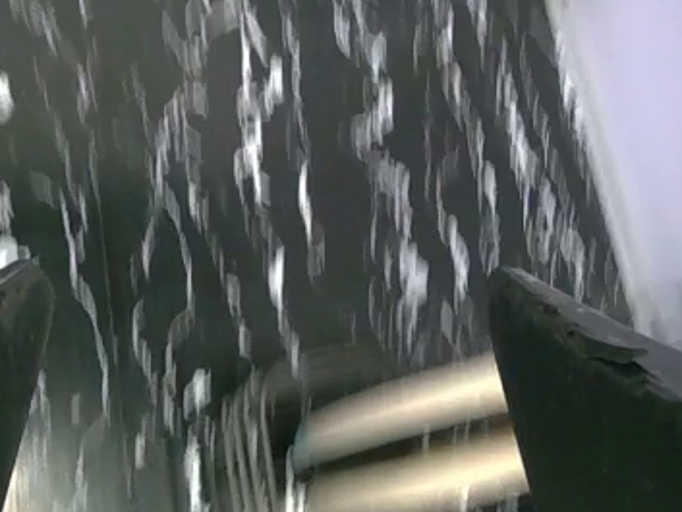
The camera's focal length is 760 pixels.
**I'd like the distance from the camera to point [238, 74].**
577 millimeters

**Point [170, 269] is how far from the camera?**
515 millimeters

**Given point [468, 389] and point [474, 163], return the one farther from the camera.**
point [474, 163]

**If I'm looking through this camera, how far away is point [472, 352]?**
644 millimeters

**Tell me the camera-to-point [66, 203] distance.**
484 millimeters

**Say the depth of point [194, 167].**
540 millimeters

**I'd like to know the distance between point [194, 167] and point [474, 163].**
275 millimeters

